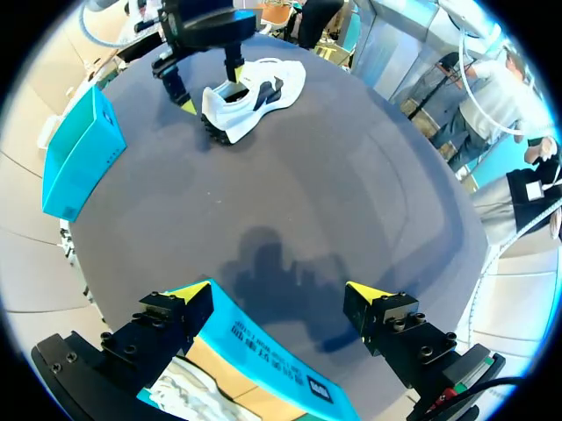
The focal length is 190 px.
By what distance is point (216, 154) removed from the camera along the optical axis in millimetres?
343

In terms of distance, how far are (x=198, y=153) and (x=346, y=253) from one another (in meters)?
0.346

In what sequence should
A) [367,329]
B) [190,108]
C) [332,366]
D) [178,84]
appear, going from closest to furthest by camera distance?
[367,329], [178,84], [190,108], [332,366]

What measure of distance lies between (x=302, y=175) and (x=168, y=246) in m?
0.286

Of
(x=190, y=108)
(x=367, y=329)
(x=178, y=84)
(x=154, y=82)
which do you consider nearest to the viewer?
(x=367, y=329)

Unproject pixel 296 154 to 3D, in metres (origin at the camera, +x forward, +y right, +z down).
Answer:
(0.348, 0.033, -0.117)

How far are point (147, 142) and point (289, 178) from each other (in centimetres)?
35.9

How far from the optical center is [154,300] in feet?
0.210

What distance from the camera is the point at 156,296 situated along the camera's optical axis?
6.9 cm

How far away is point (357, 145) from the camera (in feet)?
1.187

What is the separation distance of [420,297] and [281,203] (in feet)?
1.225

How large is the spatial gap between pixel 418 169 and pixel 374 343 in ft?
1.494

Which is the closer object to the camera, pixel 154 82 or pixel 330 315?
pixel 330 315

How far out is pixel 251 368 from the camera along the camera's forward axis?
15.0 cm

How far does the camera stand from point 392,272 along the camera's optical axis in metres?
0.306

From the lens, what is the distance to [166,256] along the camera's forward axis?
29.4 centimetres

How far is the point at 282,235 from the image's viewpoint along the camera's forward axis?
1.028 feet

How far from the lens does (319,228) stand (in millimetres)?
319

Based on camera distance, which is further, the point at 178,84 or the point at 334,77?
the point at 334,77

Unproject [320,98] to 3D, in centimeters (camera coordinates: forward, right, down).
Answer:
(38.9, 10.3, -28.8)

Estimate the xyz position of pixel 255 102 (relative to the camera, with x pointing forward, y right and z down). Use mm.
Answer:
(300, -44, -211)

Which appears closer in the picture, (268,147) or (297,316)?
(297,316)

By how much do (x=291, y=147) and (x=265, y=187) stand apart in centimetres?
9.9
